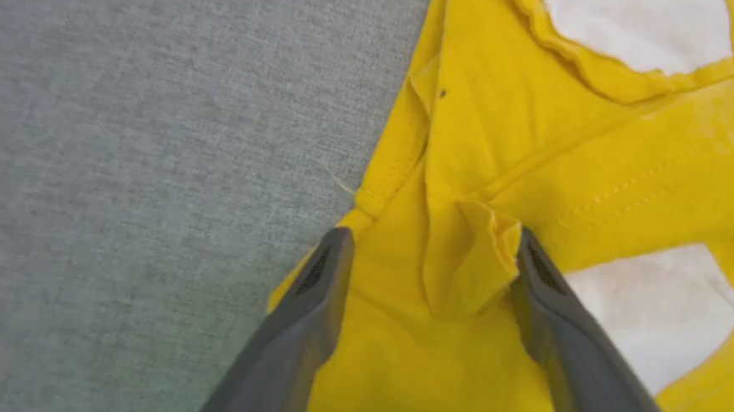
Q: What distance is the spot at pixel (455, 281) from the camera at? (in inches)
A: approx. 3.9in
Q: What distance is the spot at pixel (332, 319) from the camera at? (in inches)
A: approx. 3.5in
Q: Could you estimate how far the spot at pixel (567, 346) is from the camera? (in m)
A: approx. 0.071m
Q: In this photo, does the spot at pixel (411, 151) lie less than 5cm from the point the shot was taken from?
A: no
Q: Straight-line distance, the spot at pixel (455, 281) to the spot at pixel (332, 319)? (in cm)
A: approx. 3.2cm
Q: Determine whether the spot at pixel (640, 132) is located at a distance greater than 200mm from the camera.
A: no
